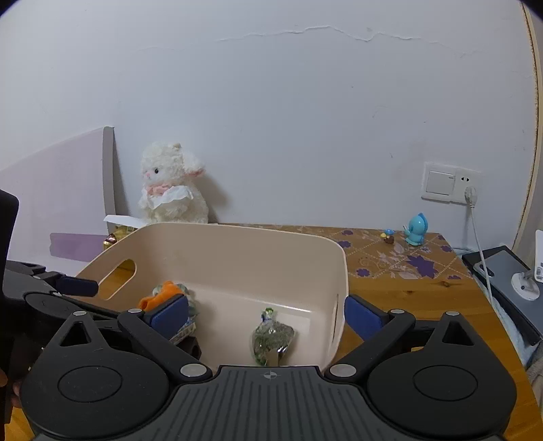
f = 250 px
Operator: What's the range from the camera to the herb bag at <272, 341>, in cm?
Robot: 28.2 centimeters
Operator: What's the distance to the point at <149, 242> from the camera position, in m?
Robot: 0.367 meters
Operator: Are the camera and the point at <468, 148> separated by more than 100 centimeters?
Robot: no
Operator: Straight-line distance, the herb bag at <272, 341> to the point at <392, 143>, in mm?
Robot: 471 millimeters
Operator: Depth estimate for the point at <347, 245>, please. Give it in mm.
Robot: 522 millimeters
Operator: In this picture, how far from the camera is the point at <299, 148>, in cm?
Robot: 52.8 centimeters
